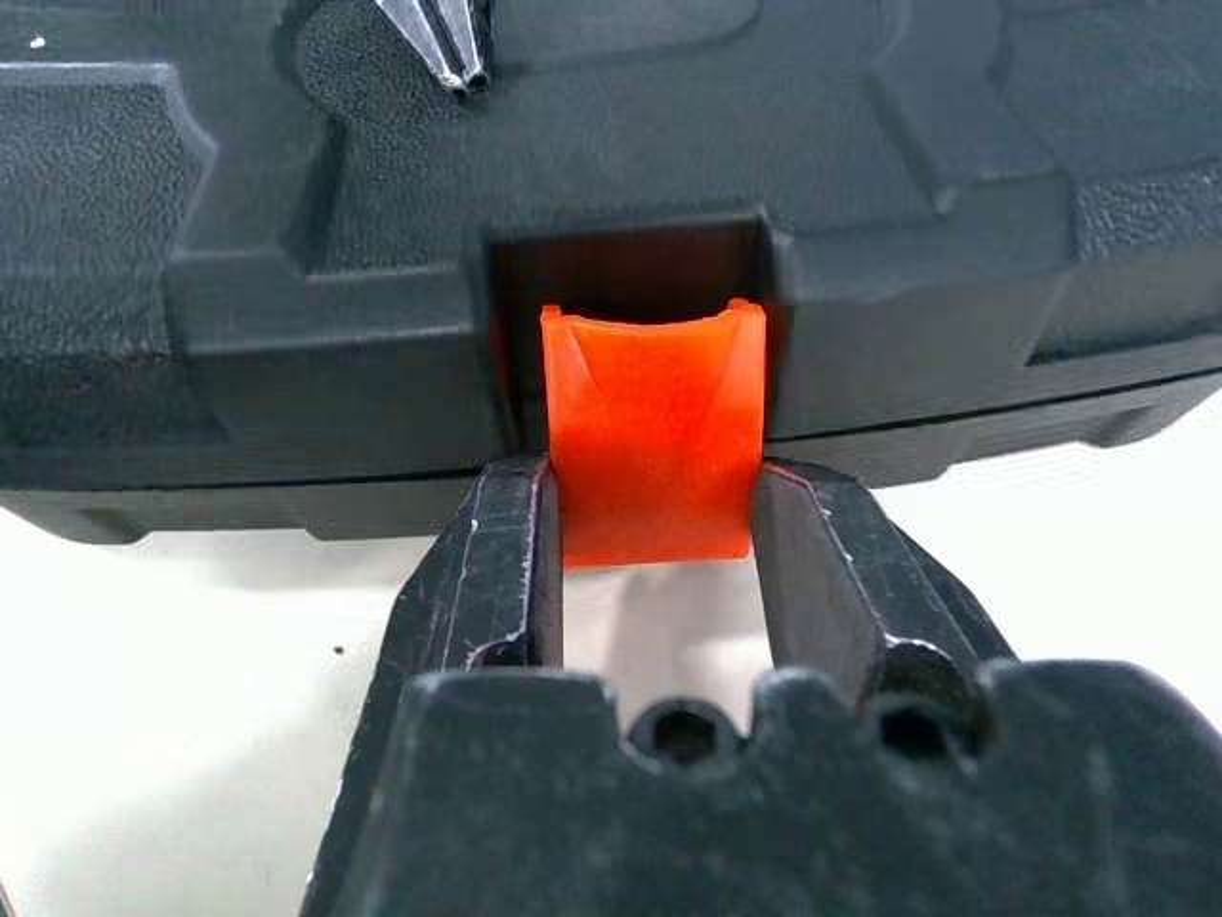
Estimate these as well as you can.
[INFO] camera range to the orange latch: 9.5 centimeters
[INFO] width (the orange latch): 2.7 centimeters
